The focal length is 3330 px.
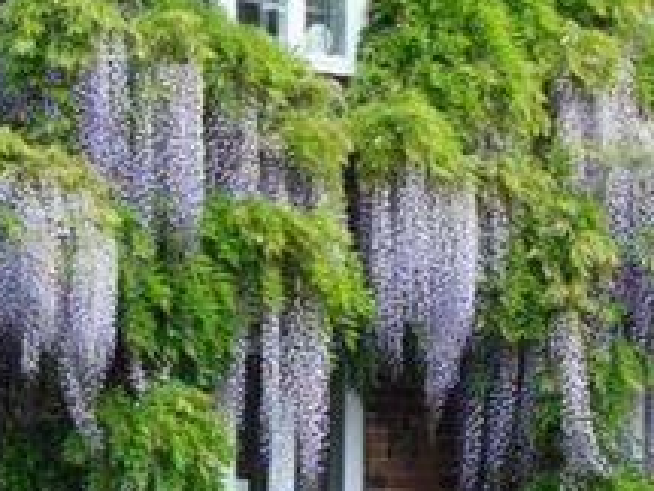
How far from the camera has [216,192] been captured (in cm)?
1868

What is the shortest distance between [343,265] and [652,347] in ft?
9.03

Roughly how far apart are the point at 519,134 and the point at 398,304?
158cm

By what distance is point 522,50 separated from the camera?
20794 millimetres

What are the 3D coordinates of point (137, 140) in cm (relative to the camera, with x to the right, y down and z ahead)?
(-104, -57, 1832)

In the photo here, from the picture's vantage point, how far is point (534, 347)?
2026 cm

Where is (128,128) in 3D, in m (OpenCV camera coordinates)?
(-1.09, -0.64, 18.33)

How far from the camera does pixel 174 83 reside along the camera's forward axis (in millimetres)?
18444

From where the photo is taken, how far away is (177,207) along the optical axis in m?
18.3

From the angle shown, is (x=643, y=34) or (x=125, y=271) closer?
(x=125, y=271)

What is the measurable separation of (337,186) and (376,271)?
68cm

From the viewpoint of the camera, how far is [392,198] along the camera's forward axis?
19.6 metres

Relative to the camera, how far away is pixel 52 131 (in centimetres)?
1816

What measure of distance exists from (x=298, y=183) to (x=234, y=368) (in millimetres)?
1173

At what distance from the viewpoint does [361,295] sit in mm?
18968

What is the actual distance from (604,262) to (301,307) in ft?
7.59

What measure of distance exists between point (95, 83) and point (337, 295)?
6.02 ft

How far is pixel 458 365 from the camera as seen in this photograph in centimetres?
2012

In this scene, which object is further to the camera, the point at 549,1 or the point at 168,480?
the point at 549,1

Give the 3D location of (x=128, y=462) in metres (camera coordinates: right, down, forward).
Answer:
(-1.05, 1.14, 17.69)
